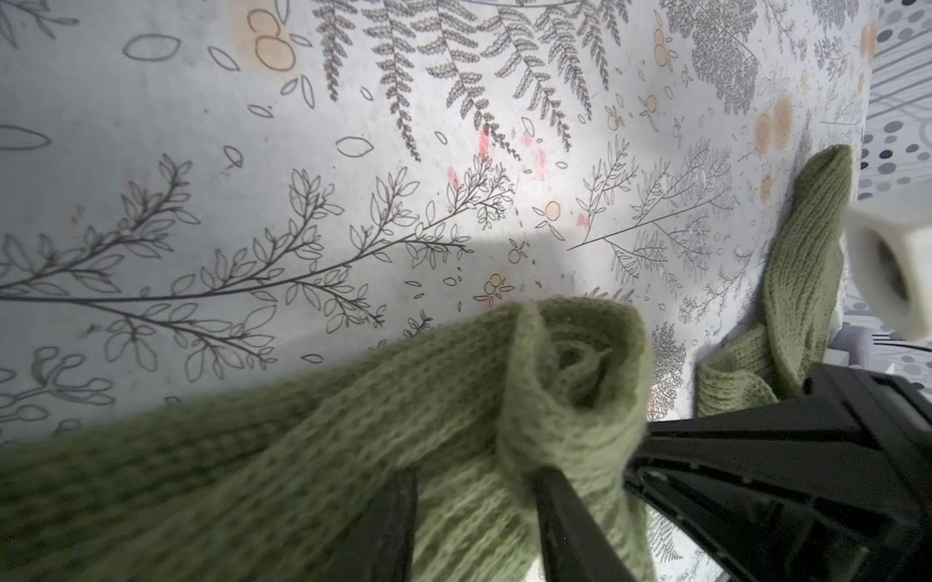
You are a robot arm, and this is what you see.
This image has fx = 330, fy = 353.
From the wrist camera view, is the green knit scarf at (755, 372) on the gripper's left side? Yes or no?
no
How far should I advance the hand so its fingertips are level with the green knit scarf at (755, 372)?
0.135 m along the approach axis.
